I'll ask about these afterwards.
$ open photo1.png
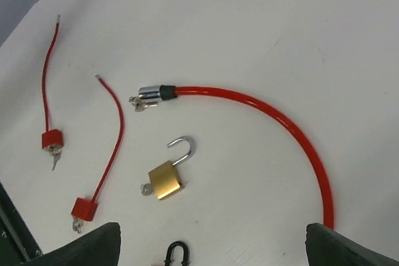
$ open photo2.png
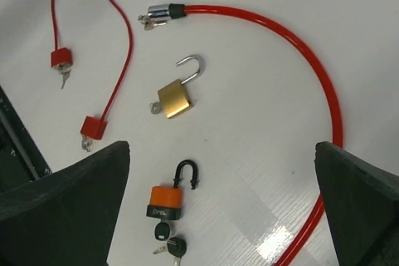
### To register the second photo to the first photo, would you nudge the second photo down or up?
down

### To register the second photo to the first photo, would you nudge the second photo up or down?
down

